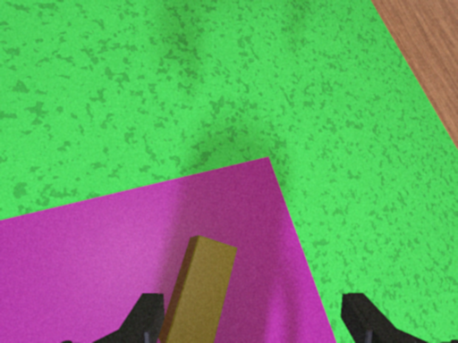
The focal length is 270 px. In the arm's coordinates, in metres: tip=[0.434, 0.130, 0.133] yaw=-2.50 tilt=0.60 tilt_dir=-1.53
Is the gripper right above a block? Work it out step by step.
Block: pixel (199, 292)
Spot straight below the gripper: (209, 289)
Error right in the picture: about -0.006 m
Error up in the picture: about 0.000 m
Picture right, in the arm's axes = (cos(yaw), sin(yaw)) = (cos(-2.50), sin(-2.50)) = (-0.801, -0.598)
Picture up, in the arm's axes = (-sin(yaw), cos(yaw)) = (0.598, -0.801)
Move = error right * picture right + error up * picture up = -0.006 * (-0.801, -0.598) + 0.000 * (0.598, -0.801) = (0.005, 0.004) m
Target = tip + move = (0.434, 0.130) + (0.005, 0.004) = (0.439, 0.134) m
Length of the move = sqrt(0.005^2 + 0.004^2) = 0.006 m
Lined up (within 0.02 m)? 0.006 < 0.02, so yes
